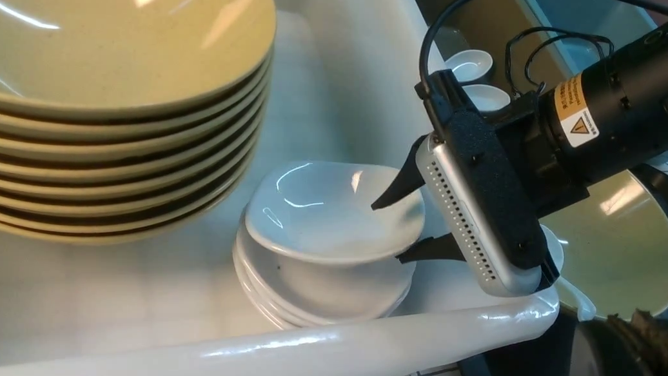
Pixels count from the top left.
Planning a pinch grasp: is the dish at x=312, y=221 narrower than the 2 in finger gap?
No
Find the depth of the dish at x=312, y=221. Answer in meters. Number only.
0.428
